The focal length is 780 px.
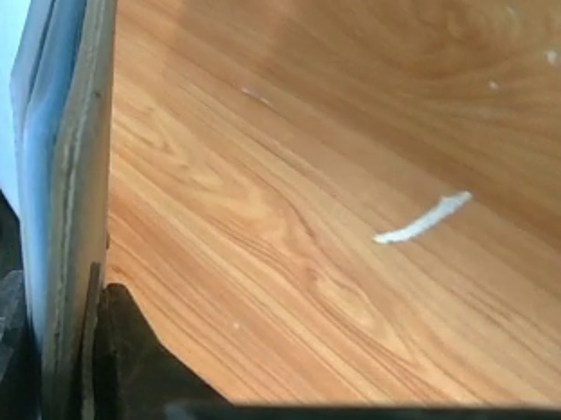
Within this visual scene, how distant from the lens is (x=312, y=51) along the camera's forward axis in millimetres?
266

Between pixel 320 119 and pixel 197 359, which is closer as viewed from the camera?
pixel 320 119

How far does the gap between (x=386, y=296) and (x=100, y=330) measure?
0.504 ft

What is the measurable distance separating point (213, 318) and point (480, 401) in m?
0.11

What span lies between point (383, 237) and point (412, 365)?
0.04 metres

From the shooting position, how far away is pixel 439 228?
0.24 metres

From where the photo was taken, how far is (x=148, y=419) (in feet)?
0.26

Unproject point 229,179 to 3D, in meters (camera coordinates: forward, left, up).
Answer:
(0.293, 0.020, 0.011)

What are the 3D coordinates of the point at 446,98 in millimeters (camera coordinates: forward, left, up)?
(235, -45, 32)

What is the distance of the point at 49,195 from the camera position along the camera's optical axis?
3.89 inches

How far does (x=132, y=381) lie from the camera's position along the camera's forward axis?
0.09 metres

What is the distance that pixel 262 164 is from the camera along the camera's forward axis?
28.2 centimetres

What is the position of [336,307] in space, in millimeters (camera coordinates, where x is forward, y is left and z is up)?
(263, -16, -32)

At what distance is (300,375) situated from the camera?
27.4 centimetres

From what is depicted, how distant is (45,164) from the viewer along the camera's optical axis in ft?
0.32

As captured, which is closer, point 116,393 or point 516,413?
point 516,413

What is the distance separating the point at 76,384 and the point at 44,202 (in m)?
0.03

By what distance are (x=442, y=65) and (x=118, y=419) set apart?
0.18 meters

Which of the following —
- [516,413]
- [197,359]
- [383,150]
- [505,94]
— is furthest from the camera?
[197,359]

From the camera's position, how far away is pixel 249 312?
0.949ft

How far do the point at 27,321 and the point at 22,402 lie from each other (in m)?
0.01

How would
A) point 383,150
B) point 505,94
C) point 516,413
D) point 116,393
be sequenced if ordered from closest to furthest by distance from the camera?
point 516,413, point 116,393, point 505,94, point 383,150

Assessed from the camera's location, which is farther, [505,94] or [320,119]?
[320,119]
